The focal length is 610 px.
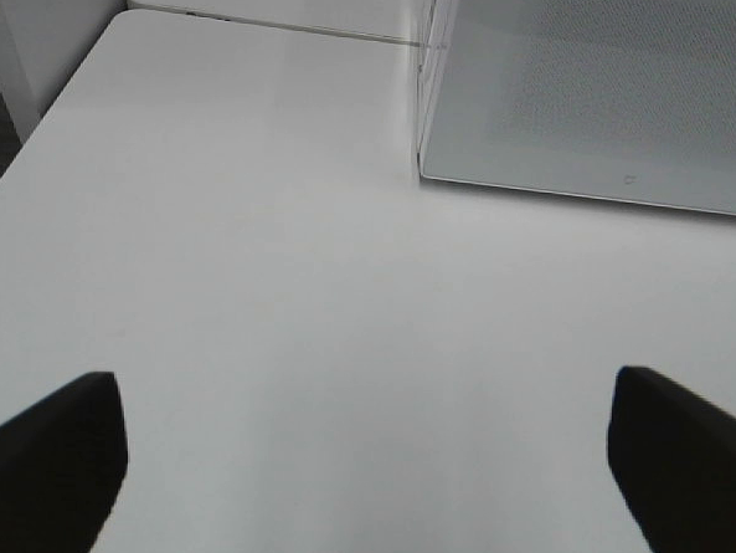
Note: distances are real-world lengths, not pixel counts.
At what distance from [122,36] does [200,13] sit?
0.091 m

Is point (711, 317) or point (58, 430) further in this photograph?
point (711, 317)

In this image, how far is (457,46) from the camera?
1.352 ft

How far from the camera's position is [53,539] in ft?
0.320

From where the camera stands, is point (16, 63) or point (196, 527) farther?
point (16, 63)

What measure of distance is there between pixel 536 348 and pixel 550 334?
17 mm

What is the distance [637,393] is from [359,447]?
10.95 inches

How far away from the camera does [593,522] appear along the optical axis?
1.160ft

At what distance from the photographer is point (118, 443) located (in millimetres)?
119

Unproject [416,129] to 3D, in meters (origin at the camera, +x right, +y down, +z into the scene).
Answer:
(0.045, -0.137, 0.567)

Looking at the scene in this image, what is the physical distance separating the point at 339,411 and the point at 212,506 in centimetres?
8.9

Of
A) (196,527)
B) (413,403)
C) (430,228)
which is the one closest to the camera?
(196,527)

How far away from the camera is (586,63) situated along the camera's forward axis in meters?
0.419

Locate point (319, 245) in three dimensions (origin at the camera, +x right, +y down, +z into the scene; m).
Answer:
(-0.037, -0.024, 0.471)

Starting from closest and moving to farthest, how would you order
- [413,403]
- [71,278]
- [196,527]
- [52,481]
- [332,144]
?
[52,481] < [196,527] < [413,403] < [71,278] < [332,144]

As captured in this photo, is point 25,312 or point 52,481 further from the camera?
point 25,312

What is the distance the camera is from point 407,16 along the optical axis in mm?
694

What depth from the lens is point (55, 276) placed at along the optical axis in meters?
0.436

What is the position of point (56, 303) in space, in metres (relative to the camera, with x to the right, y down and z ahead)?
(-0.211, 0.018, 0.422)

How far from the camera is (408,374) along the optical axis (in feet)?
1.330

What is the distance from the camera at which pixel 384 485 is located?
0.359m

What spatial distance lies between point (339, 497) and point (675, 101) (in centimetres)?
35.4

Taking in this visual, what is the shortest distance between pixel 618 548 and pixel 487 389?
112mm
